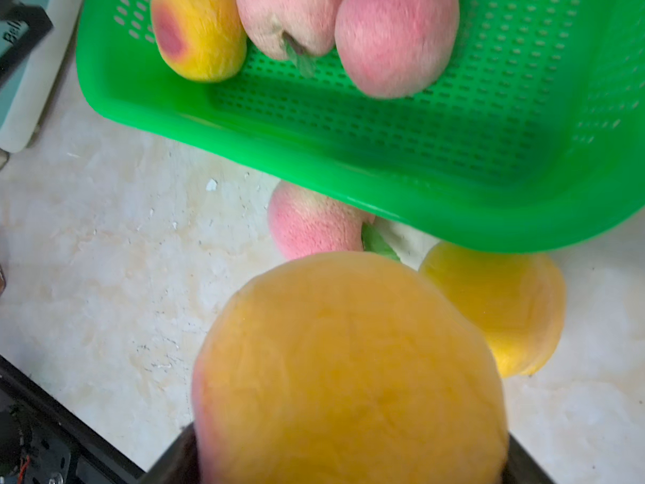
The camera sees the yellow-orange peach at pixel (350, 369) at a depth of 2.8in.
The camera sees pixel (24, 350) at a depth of 17.8in.
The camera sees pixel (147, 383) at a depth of 14.0in.
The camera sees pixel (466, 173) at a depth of 9.3in.
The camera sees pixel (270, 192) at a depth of 12.1in.
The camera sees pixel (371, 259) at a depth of 3.4in.
